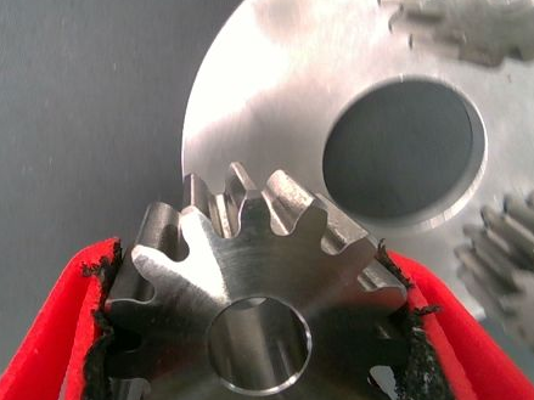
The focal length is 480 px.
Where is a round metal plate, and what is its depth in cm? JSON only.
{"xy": [304, 49], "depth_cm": 13.9}
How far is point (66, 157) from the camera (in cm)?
15.6
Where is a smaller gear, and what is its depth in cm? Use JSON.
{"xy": [521, 268], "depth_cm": 13.9}
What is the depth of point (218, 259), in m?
0.072
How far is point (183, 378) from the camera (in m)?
0.074
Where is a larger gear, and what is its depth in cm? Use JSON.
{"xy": [256, 296], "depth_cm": 7.3}
